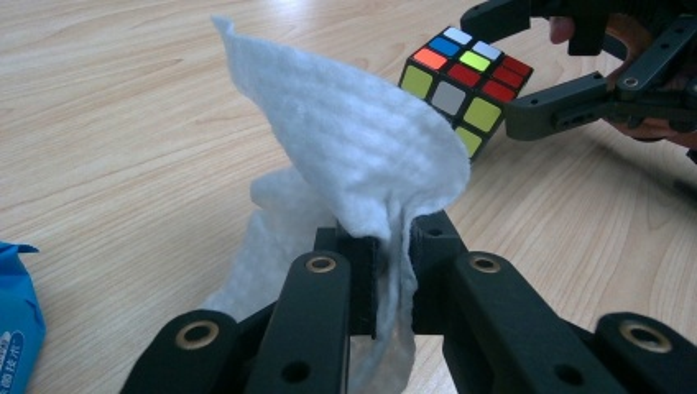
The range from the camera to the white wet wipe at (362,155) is 9 cm.
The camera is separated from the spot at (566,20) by 20 cm.
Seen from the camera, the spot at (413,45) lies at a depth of 31 cm.
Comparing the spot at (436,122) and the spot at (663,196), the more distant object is the spot at (663,196).
